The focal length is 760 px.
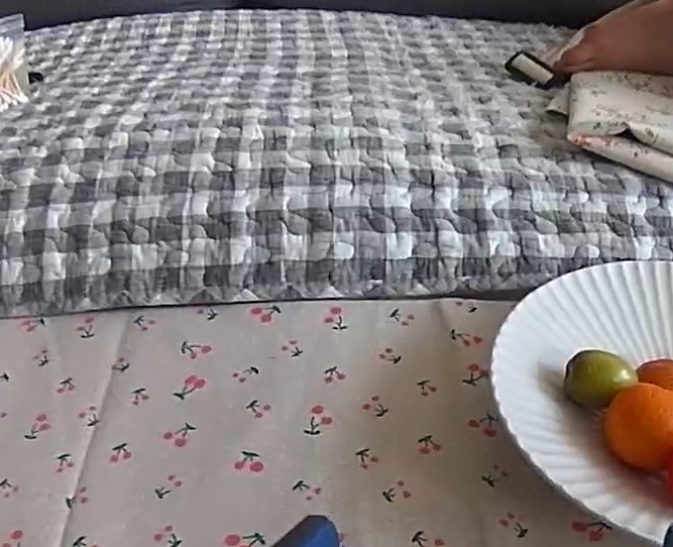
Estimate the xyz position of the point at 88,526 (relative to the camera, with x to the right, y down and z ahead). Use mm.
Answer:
(-122, 114, 328)

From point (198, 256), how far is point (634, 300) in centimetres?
26.1

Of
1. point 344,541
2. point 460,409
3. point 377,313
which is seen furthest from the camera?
point 377,313

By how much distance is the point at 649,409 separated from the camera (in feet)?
1.002

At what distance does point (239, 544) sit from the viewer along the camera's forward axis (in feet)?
1.039

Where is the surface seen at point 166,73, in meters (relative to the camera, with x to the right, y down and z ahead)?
(-0.163, -0.186, 0.675)

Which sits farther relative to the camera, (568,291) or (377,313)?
(377,313)

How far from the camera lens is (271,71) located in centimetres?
67.2

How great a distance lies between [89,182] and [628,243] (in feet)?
1.167

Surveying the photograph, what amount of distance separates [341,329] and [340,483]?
115mm

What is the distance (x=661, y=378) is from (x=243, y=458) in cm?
20.9

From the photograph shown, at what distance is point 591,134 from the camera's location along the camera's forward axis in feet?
1.614

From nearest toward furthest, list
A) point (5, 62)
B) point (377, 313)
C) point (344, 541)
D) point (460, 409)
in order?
point (344, 541) < point (460, 409) < point (377, 313) < point (5, 62)

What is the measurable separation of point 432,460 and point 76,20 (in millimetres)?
792

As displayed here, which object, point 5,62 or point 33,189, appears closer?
point 33,189

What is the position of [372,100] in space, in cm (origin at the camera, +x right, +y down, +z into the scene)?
(2.5, -13.5, 57.7)

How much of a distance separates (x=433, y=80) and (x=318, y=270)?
0.270 metres

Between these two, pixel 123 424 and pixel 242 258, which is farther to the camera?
pixel 242 258

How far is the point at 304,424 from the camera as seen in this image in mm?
375

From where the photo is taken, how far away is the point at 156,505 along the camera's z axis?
338mm

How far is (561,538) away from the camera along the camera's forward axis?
0.304m

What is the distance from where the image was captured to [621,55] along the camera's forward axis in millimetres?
635

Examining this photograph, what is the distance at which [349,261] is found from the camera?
1.497 feet
